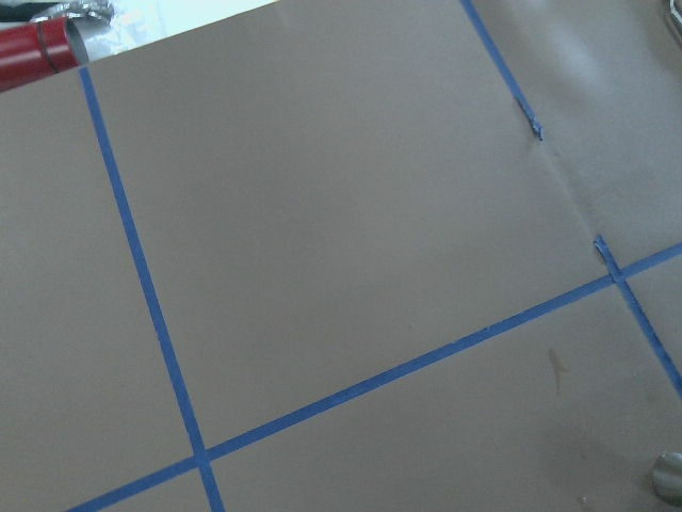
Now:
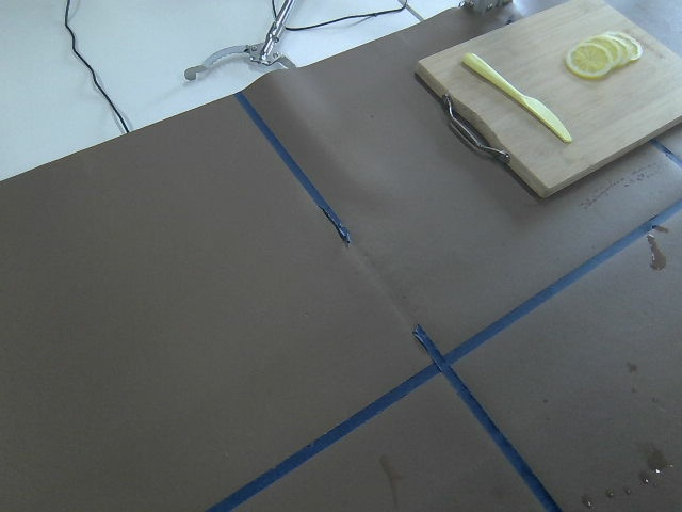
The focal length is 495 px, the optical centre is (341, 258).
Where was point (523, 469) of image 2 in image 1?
[678, 383]
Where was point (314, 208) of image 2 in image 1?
[508, 97]
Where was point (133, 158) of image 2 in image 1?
[326, 17]
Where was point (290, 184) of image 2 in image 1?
[485, 66]
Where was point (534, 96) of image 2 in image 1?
out of view
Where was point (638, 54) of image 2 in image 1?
out of view
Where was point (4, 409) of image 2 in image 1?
[221, 252]
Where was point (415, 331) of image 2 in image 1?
[595, 240]
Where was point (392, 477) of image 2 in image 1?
[557, 368]
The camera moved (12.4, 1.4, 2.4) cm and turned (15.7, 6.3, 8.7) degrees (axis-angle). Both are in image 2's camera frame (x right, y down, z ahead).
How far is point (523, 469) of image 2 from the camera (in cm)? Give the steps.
In image 1: (678, 383)
Lens distortion: small
Without the rotation = (678, 383) rotated by (-15.7, -6.3, -8.7) degrees = (656, 474)
Parallax in x = 656 - 523 = 133 px
Pixels from centre = 656 - 341 = 315 px
Depth = (focal length × move right - pixels from centre × move ahead) / parallax = (495 × 12.4 - 315 × 2.4) / 133 = (6138 - 756) / 133 = 5382 / 133 = 40.5 cm
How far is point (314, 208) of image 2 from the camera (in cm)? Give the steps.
In image 1: (508, 97)
Lens distortion: small
Without the rotation = (508, 97) rotated by (-15.7, -6.3, -8.7) degrees = (428, 223)
Parallax in x = 428 - 314 = 114 px
Pixels from centre = 428 - 341 = 87 px
Depth = (focal length × move right - pixels from centre × move ahead) / parallax = (495 × 12.4 - 87 × 2.4) / 114 = (6138 - 208.8) / 114 = 5929.2 / 114 = 52.0 cm
